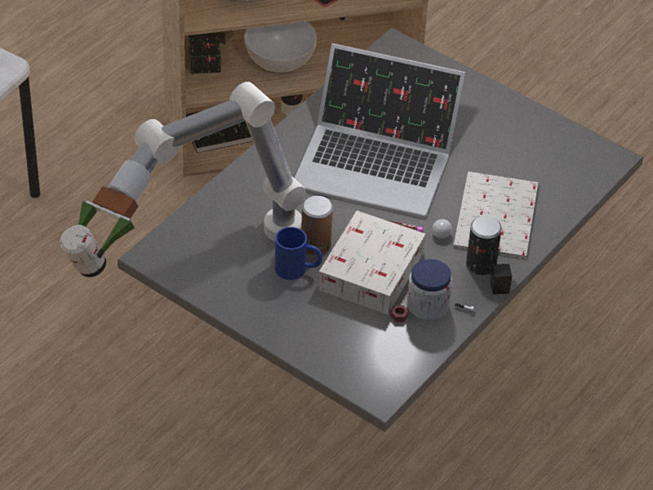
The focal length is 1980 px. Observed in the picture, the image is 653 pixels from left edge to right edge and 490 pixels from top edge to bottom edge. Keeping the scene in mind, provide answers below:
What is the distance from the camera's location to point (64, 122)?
5594mm

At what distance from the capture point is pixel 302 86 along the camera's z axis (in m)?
5.337

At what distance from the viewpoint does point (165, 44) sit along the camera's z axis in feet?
17.907

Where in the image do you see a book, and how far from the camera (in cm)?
(499, 206), 438.1 cm

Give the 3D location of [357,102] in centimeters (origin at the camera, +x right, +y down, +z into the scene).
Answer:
(7.1, -32.4, 450.7)

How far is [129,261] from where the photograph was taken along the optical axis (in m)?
4.241

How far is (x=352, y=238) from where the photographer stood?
4231 millimetres

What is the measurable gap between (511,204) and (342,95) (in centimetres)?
46.6

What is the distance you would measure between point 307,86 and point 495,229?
4.255ft

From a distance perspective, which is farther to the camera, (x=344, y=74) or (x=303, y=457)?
(x=303, y=457)

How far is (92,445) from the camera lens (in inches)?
189.25

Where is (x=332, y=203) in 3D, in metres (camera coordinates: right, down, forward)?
(0.014, -0.091, 4.383)

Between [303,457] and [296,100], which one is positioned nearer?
[303,457]

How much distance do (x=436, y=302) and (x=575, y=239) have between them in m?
1.317

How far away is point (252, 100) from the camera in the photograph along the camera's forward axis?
3.945m

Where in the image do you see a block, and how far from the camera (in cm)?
[500,278], 417.8 cm

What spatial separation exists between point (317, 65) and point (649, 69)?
106.6 cm

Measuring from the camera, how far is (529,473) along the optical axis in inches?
188.74

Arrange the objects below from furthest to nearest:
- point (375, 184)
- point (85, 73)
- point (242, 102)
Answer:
point (85, 73) > point (375, 184) > point (242, 102)
